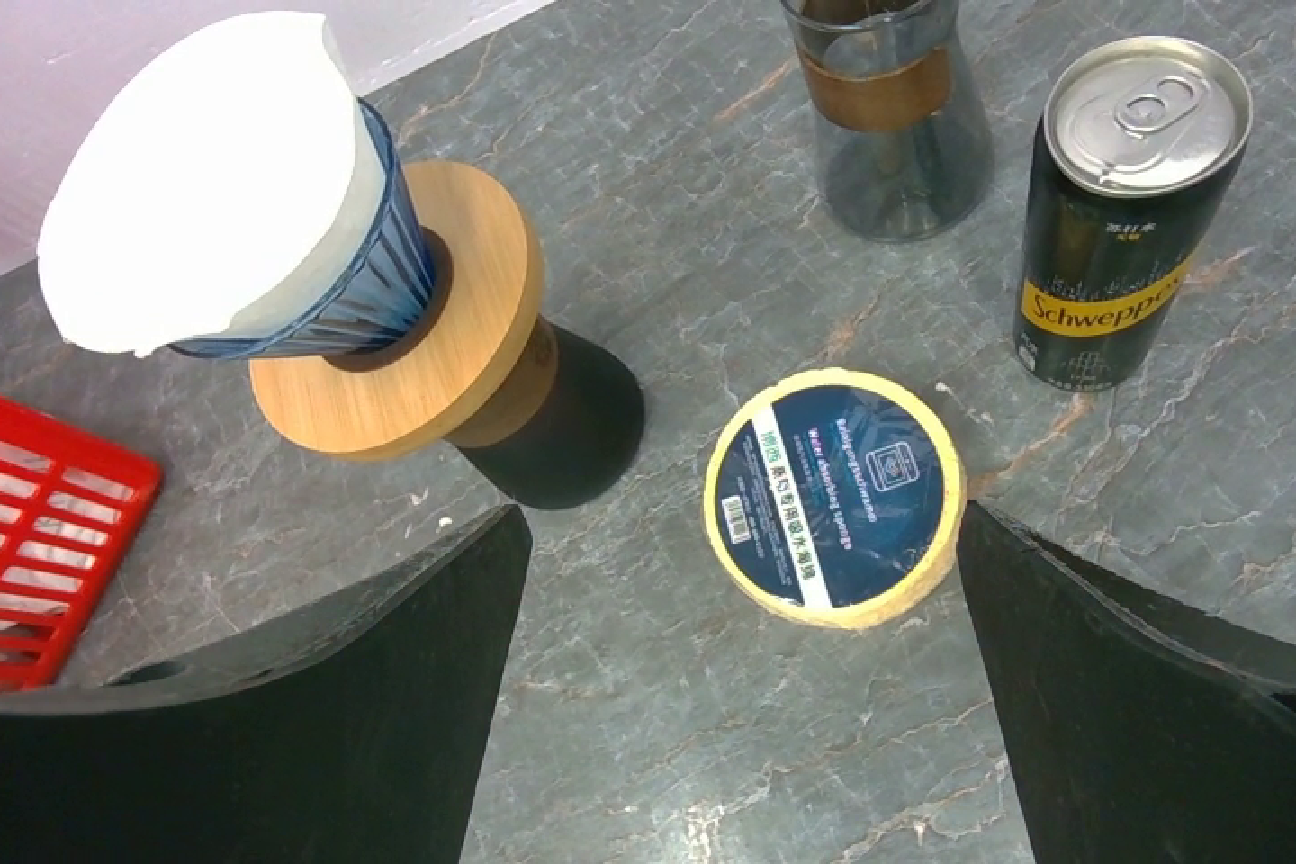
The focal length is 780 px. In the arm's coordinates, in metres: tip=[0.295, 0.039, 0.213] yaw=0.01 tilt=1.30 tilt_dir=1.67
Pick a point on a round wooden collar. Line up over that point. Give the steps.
Round wooden collar: at (364, 409)
Where the gripper would land: (890, 650)
Error right in the image: about -0.153 m
Error up in the image: about 0.070 m
Image right, in the arm's axes = (cos(yaw), sin(yaw)) = (cos(0.01), sin(0.01)) = (1.000, 0.010)
Image up, in the arm's axes = (-sin(yaw), cos(yaw)) = (-0.010, 1.000)
Move = error right * image right + error up * image up = -0.153 * (1.000, 0.010) + 0.070 * (-0.010, 1.000) = (-0.154, 0.068) m
Goal = tip + move = (0.295, 0.039) + (-0.154, 0.068) = (0.141, 0.107) m
Length of the move = sqrt((-0.154)^2 + 0.068^2) = 0.168 m
Lined up before the move (within 0.02 m)? 0.168 >= 0.02, so no
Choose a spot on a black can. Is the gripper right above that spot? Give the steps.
Black can: at (1143, 126)
Where the gripper would land: (890, 650)
Error right in the image: about 0.101 m
Error up in the image: about 0.119 m
Image right, in the arm's axes = (cos(yaw), sin(yaw)) = (cos(0.01), sin(0.01)) = (1.000, 0.010)
Image up, in the arm's axes = (-sin(yaw), cos(yaw)) = (-0.010, 1.000)
Move = error right * image right + error up * image up = 0.101 * (1.000, 0.010) + 0.119 * (-0.010, 1.000) = (0.100, 0.120) m
Goal = tip + move = (0.295, 0.039) + (0.100, 0.120) = (0.395, 0.159) m
Length of the move = sqrt(0.100^2 + 0.120^2) = 0.156 m
Lined up (within 0.02 m)? 0.156 >= 0.02, so no
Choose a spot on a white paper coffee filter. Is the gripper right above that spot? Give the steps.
White paper coffee filter: at (222, 188)
Where the gripper would land: (890, 650)
Error right in the image: about -0.141 m
Error up in the image: about 0.101 m
Image right, in the arm's axes = (cos(yaw), sin(yaw)) = (cos(0.01), sin(0.01)) = (1.000, 0.010)
Image up, in the arm's axes = (-sin(yaw), cos(yaw)) = (-0.010, 1.000)
Move = error right * image right + error up * image up = -0.141 * (1.000, 0.010) + 0.101 * (-0.010, 1.000) = (-0.142, 0.100) m
Goal = tip + move = (0.295, 0.039) + (-0.142, 0.100) = (0.153, 0.139) m
Length of the move = sqrt((-0.142)^2 + 0.100^2) = 0.174 m
Lined up (within 0.02 m)? 0.174 >= 0.02, so no
